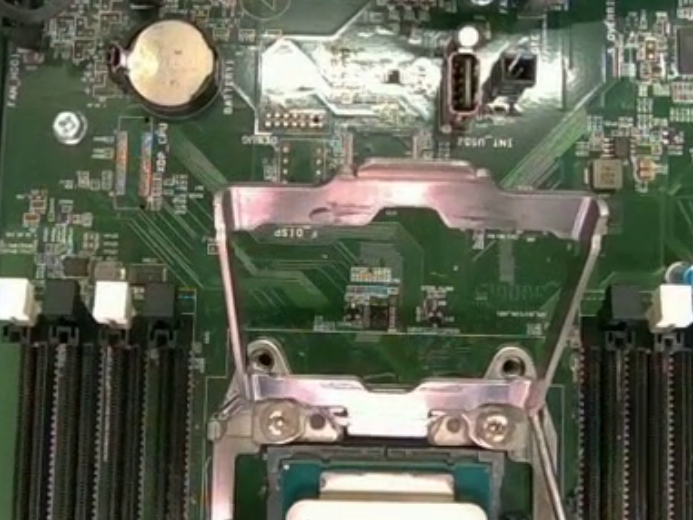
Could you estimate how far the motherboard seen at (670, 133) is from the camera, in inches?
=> The depth is 6.6 inches.
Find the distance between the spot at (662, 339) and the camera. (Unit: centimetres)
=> The depth is 15.5 centimetres.
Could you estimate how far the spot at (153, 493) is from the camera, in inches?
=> The spot at (153, 493) sits about 6.2 inches away.
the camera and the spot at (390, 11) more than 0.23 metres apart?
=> nope
